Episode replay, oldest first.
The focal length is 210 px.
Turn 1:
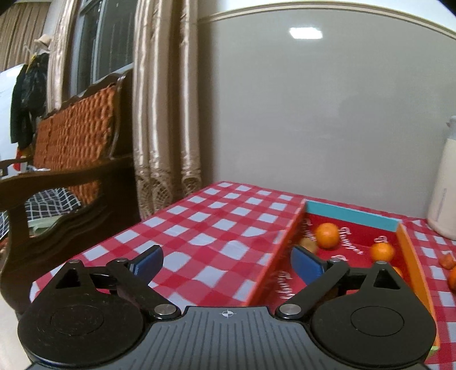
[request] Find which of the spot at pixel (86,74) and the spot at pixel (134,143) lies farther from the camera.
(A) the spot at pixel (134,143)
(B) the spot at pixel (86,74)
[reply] B
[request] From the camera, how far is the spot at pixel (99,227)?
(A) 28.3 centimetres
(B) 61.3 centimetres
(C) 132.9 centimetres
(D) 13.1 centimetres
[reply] B
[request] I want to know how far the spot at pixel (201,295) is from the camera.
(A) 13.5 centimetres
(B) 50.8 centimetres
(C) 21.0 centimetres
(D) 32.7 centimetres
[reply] C
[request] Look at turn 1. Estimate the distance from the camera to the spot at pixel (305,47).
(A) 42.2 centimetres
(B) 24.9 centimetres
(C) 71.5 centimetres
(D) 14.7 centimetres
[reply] A
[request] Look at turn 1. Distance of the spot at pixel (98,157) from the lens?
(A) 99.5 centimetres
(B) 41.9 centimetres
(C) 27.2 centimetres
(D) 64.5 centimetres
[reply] D
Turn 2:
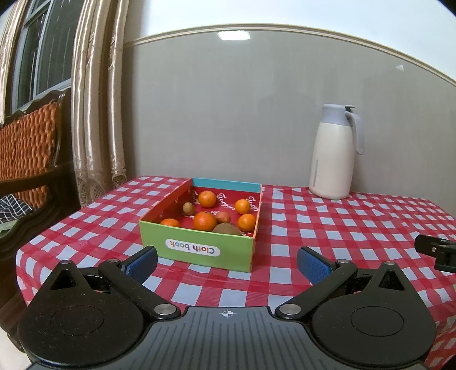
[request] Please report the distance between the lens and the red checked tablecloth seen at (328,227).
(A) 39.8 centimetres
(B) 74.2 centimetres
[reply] A
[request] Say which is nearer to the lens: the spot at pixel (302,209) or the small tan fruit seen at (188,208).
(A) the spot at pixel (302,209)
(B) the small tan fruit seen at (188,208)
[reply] B
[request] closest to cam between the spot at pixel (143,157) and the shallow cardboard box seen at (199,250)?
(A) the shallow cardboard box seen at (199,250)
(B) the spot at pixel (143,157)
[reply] A
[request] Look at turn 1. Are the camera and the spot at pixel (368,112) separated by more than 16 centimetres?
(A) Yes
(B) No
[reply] A
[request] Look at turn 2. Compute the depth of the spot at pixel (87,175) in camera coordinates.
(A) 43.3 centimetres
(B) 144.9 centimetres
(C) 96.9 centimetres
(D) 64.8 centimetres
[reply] D
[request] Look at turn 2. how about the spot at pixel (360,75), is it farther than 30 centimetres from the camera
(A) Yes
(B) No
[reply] A
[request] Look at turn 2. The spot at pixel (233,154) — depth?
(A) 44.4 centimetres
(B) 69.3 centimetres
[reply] B
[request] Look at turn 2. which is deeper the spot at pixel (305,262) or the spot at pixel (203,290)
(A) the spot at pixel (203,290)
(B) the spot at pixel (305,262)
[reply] A
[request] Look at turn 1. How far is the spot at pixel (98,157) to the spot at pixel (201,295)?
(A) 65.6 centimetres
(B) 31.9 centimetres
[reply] A
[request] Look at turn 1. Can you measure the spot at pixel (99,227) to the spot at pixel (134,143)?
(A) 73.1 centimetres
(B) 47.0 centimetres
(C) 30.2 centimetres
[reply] C
